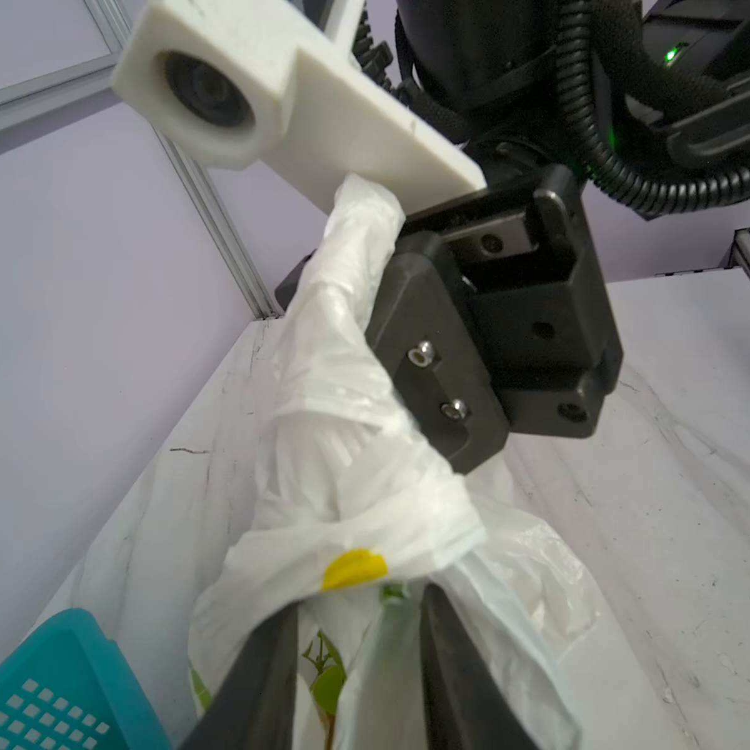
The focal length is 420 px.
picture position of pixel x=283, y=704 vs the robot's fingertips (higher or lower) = lower
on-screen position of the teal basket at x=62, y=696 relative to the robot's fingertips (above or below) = below
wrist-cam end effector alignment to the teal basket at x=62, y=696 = 8.5 inches to the left, 9.8 inches down
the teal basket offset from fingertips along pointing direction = 4.6 inches
